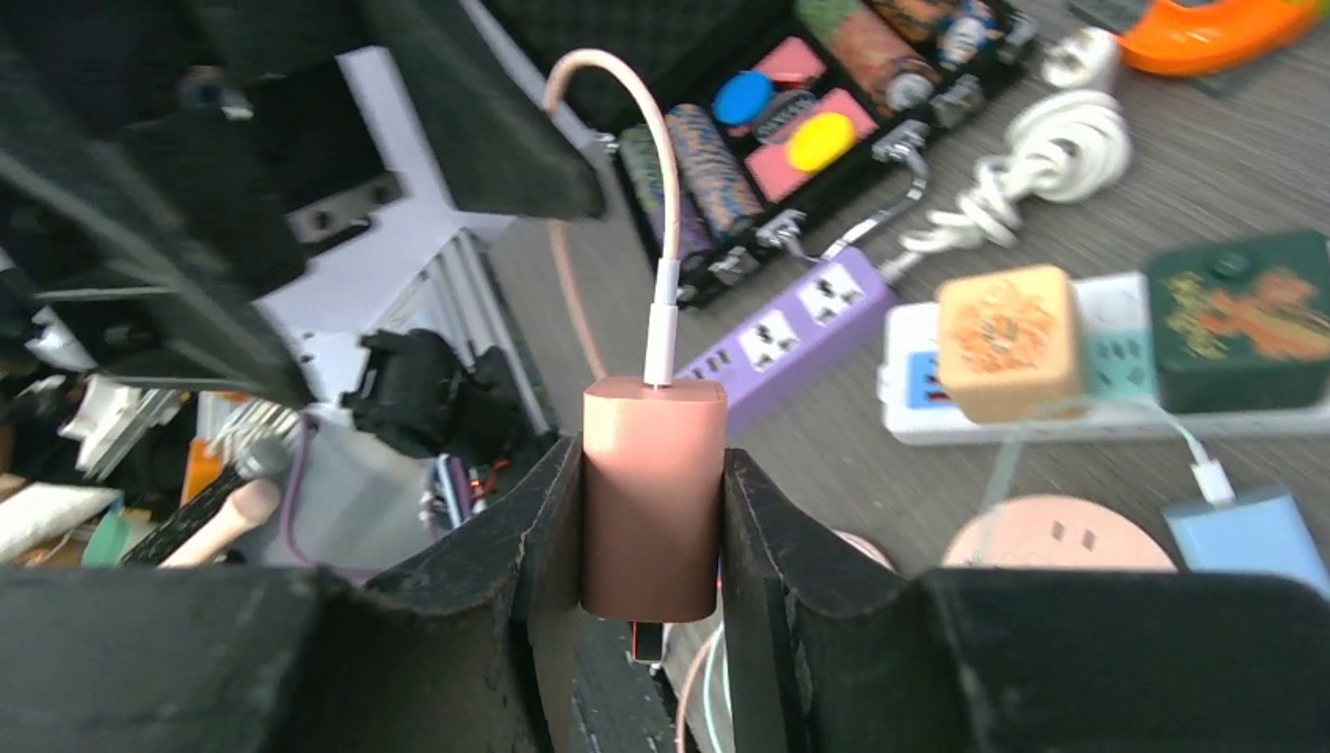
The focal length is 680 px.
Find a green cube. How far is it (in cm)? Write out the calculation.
Position in the image: (1239, 294)
Edges: (1235, 241), (1251, 410)
Apparent span = sqrt((1251 - 1235)**2 + (410 - 241)**2) = 170 px
True span ~ 6.9 cm
Depth = focal length * true span / apparent span = 680 * 6.9 / 170 = 27.6 cm
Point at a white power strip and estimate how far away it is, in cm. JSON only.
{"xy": [926, 422], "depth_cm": 36.6}
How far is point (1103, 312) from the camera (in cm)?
33.5
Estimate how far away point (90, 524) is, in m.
2.999
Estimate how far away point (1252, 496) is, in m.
0.286
